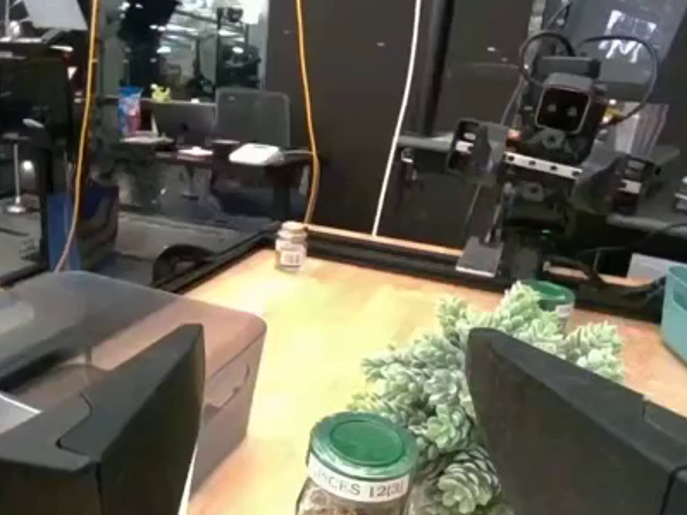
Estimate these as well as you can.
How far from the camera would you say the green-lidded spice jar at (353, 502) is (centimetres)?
About 22.2 cm
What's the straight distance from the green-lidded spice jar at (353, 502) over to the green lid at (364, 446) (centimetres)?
About 2.2 cm
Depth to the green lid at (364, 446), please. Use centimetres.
About 22.8 cm
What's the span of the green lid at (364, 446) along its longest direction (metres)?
About 0.044 m
